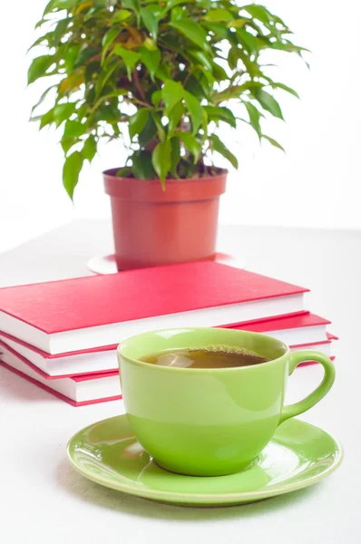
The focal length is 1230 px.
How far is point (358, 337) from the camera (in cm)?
101.0
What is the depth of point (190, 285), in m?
0.967
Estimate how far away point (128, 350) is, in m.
0.706
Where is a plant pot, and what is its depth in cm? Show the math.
Position in the image: (163, 218)
Edges: (112, 225), (217, 213)
Apparent size = sqrt((217 - 112)**2 + (225 - 213)**2) = 106 px
True size ~ 10.7 cm
Depth = focal length * true size / apparent size = 1230 * 10.7 / 106 = 124.2 cm
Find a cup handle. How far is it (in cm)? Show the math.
Position in the image: (317, 390)
Edges: (279, 423), (320, 353)
Apparent size = sqrt((320 - 279)**2 + (423 - 353)**2) = 81 px
True size ~ 4.7 cm
Depth = focal length * true size / apparent size = 1230 * 4.7 / 81 = 71.4 cm
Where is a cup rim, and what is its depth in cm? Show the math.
Position in the image: (200, 370)
Edges: (117, 352), (287, 354)
Apparent size = sqrt((287 - 117)**2 + (354 - 352)**2) = 170 px
True size ~ 9.4 cm
Depth = focal length * true size / apparent size = 1230 * 9.4 / 170 = 68.0 cm
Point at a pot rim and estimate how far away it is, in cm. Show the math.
Position in the image: (157, 179)
Edges: (102, 174), (226, 175)
Apparent size = sqrt((226 - 102)**2 + (175 - 174)**2) = 124 px
True size ~ 13.1 cm
Depth = focal length * true size / apparent size = 1230 * 13.1 / 124 = 129.9 cm
